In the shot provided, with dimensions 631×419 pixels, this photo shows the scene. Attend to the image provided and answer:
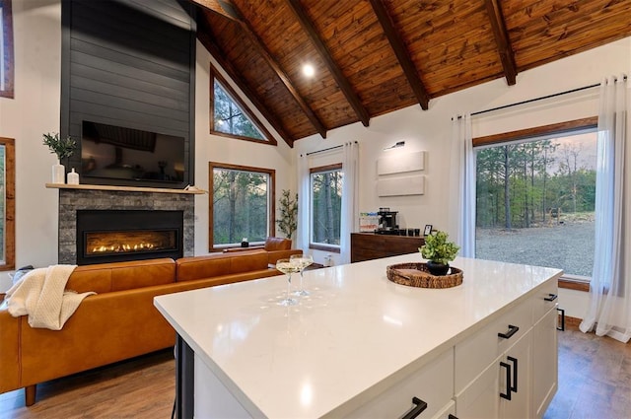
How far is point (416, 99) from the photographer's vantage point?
15.3ft

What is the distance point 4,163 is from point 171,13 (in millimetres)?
3554

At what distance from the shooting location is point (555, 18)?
3.08 m

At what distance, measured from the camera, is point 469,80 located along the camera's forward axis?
4.07m

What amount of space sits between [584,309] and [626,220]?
103 cm

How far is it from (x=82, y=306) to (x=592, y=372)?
12.2 feet

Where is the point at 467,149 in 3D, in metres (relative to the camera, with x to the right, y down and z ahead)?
(2.09, -0.82, 4.02)

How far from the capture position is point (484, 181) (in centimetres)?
411

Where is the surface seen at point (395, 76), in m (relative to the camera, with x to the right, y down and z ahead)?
(1.24, -2.06, 4.54)

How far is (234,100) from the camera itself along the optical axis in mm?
6348

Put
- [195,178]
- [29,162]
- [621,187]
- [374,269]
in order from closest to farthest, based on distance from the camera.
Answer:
[374,269] < [621,187] < [29,162] < [195,178]

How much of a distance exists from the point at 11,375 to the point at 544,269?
3.32 meters

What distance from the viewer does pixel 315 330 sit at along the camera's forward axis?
0.90 m

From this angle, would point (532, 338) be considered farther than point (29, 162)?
No

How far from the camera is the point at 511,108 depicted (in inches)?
147

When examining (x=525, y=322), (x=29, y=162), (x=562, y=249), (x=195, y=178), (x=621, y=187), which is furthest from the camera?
(x=195, y=178)

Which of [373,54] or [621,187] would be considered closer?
[621,187]

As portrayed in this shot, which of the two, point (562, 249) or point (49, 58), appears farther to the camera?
point (49, 58)

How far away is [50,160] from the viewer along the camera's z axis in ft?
14.2

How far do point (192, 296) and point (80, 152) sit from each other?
4.53 metres

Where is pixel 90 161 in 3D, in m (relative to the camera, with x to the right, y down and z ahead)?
(-3.43, -0.74, 4.46)

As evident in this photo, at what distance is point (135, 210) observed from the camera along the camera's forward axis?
15.9ft

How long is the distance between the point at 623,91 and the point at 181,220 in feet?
20.2
